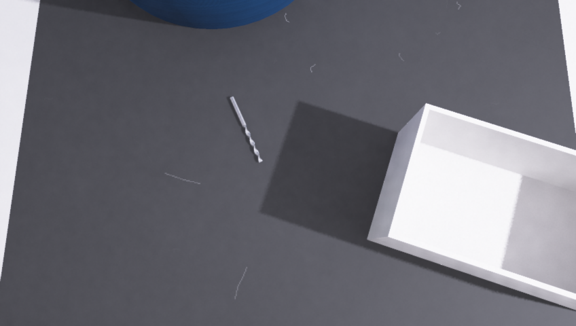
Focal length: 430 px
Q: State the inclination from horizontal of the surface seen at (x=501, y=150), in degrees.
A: 90°
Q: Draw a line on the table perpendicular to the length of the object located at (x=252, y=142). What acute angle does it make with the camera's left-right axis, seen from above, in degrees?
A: 26°
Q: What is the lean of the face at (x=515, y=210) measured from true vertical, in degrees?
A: 90°
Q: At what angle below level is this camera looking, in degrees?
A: 78°
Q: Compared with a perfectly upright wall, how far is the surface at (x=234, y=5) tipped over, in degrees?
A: 13°
